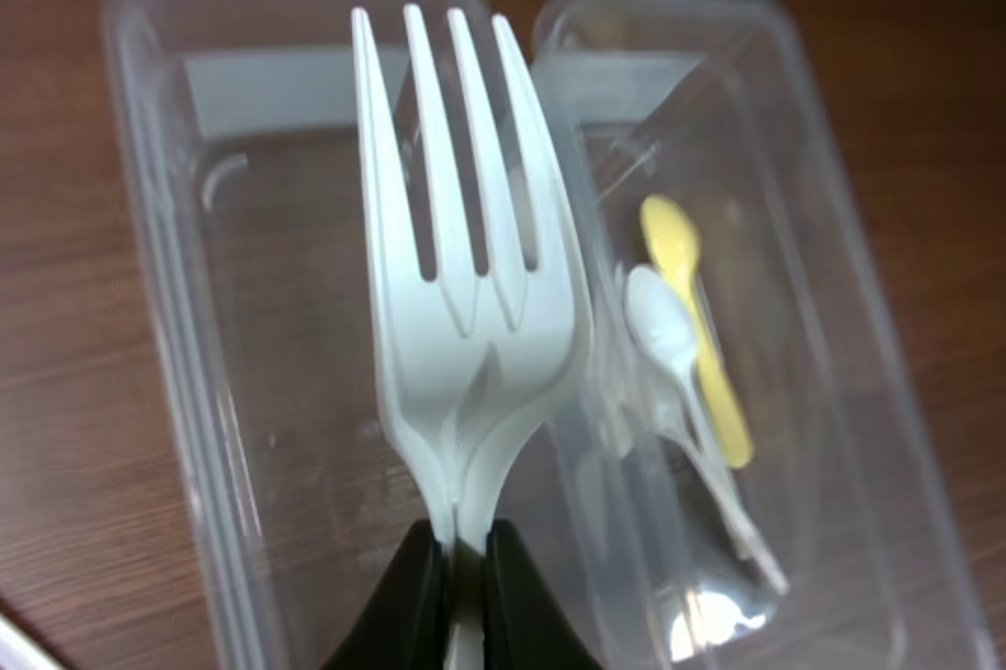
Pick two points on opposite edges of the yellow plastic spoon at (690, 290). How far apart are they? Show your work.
Real size ≈ 15.8 cm
Opposite edges: (656, 196), (751, 457)
Size in the image = √((751 − 656)² + (457 − 196)²) = 278 px
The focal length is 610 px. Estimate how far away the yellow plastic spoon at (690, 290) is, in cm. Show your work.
Distance = focal length × real size / size in the image = 610 × 15.8 / 278 = 34.7 cm
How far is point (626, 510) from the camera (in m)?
0.315
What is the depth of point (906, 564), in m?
0.365
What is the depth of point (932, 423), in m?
0.394
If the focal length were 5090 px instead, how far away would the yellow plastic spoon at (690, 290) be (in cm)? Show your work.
Distance = focal length × real size / size in the image = 5090 × 15.8 / 278 = 289.3 cm
